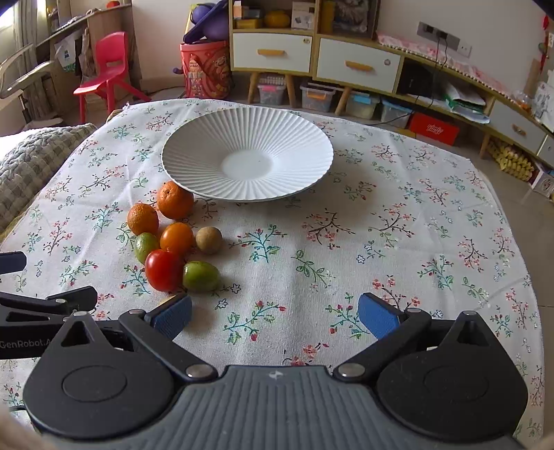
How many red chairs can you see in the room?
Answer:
There is one red chair.
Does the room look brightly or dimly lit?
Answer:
Brightly lit
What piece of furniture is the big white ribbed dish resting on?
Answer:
Table
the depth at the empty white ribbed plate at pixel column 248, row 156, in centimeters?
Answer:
33.5
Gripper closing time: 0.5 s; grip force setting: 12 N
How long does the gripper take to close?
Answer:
0.5 s
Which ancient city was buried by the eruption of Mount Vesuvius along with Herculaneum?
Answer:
Pompeii was buried by the eruption in AD 79.
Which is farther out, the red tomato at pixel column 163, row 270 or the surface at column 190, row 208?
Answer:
surface at column 190, row 208
